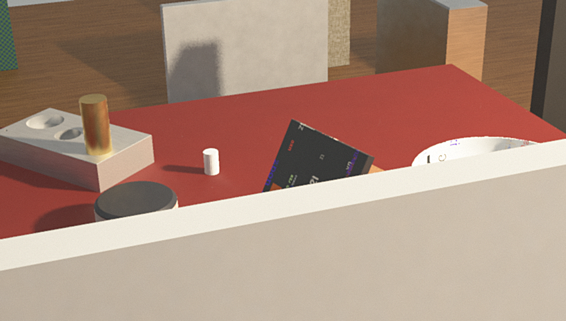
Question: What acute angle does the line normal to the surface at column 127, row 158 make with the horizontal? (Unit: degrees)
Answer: 0

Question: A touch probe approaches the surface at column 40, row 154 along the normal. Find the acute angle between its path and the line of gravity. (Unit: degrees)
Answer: 90

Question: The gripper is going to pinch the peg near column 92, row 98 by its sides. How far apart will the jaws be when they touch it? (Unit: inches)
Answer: 1.2

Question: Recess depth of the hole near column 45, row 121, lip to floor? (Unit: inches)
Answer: 0.5

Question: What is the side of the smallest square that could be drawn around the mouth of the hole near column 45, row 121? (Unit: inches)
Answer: 1.8

